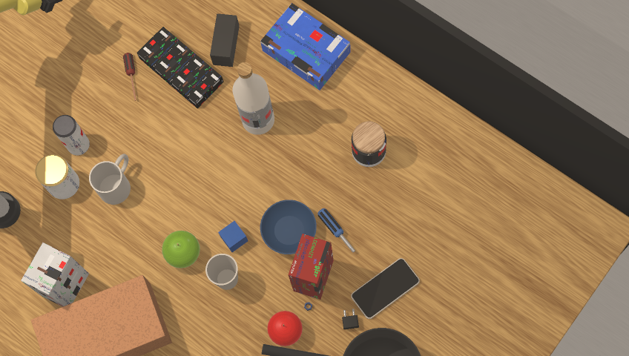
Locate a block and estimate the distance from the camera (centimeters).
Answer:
(233, 236), 254.7 centimeters

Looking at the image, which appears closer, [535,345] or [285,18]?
[535,345]

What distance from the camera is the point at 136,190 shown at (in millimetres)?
2637

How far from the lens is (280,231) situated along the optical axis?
258.8 cm

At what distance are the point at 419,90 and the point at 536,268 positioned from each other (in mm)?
491

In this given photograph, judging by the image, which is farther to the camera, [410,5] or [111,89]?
[111,89]

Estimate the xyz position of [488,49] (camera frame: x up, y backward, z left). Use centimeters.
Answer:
(26.3, -236.7, -35.6)

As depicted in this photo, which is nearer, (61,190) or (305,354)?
(305,354)

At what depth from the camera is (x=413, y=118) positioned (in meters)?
2.66

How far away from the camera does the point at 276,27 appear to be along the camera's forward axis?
8.781 feet

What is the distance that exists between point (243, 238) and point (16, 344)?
55.0cm

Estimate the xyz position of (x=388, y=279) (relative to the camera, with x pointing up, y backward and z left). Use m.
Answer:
(-0.222, -2.540, -0.162)

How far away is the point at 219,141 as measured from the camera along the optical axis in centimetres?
266.3

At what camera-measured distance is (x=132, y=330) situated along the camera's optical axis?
2.45 meters

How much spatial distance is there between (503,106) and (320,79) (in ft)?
1.38

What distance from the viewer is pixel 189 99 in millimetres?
2665

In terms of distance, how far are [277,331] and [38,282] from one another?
0.51 meters

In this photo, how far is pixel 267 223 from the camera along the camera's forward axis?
2581 millimetres

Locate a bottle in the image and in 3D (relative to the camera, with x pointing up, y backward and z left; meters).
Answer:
[253,101], at (0.164, -2.476, 0.131)
